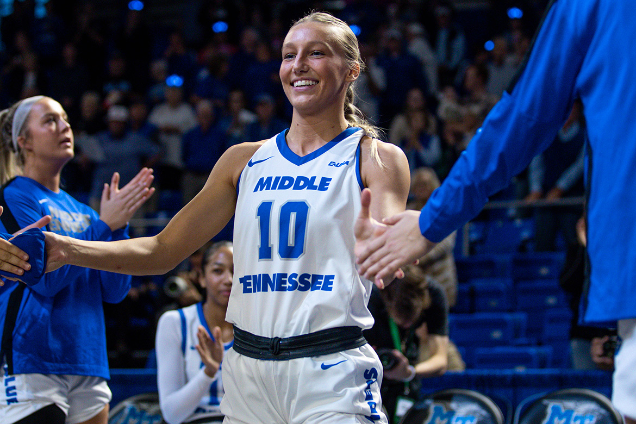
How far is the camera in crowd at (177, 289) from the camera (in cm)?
573.8
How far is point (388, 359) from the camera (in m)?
3.877
